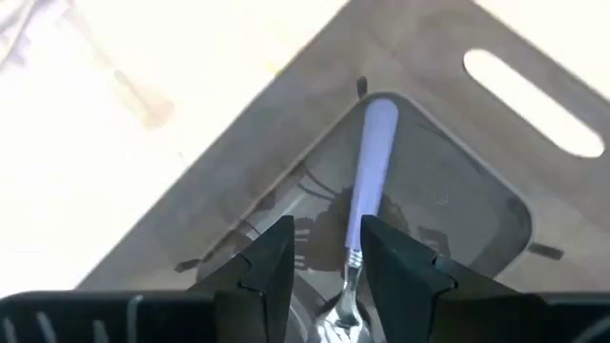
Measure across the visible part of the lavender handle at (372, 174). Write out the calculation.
True size ≈ 1.6 cm
Edges: (357, 172), (385, 176)
Size in pixels = √((385 - 357)² + (176 - 172)²) = 28 px
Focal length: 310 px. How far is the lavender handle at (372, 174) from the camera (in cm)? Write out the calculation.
Distance from the camera = focal length × true size / size in pixels = 310 × 1.6 / 28 = 17.7 cm
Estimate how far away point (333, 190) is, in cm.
18.5
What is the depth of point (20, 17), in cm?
24.6
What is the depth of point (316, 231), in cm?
18.4
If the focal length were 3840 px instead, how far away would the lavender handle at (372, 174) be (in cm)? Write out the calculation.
Distance from the camera = focal length × true size / size in pixels = 3840 × 1.6 / 28 = 219.4 cm
